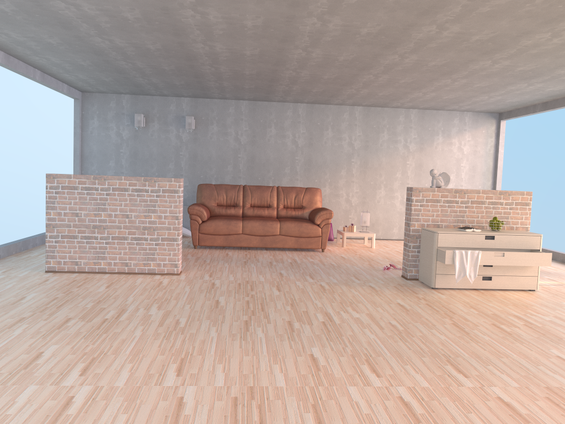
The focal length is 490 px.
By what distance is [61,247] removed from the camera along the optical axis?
5233 mm

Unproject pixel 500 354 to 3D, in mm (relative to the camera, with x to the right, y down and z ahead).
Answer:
(1437, 942, 3231)

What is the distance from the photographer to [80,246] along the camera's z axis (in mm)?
5248

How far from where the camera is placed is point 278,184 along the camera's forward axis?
9.02 meters

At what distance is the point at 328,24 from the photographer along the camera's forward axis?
14.2 feet

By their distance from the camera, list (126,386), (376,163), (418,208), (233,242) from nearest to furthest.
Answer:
(126,386)
(418,208)
(233,242)
(376,163)

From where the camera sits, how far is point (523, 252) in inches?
195

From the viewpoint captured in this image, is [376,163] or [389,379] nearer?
[389,379]

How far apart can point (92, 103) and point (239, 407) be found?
760 centimetres

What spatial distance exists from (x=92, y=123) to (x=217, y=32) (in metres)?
4.84

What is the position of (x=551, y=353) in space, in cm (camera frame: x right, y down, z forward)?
(182, 95, 330)

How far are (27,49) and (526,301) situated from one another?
6068 millimetres

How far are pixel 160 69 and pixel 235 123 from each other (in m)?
2.53

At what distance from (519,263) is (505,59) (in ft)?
7.18

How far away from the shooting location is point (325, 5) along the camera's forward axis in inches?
152

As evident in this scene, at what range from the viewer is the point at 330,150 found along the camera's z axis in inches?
357

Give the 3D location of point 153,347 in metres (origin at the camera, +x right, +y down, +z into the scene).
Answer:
(-0.83, 0.86, 3.12)

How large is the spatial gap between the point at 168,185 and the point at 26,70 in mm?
2916

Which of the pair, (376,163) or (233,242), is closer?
(233,242)

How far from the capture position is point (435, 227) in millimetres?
5548

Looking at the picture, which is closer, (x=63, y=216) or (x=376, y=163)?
(x=63, y=216)

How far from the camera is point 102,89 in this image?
8261 millimetres

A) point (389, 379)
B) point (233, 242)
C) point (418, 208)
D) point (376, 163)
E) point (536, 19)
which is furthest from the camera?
point (376, 163)
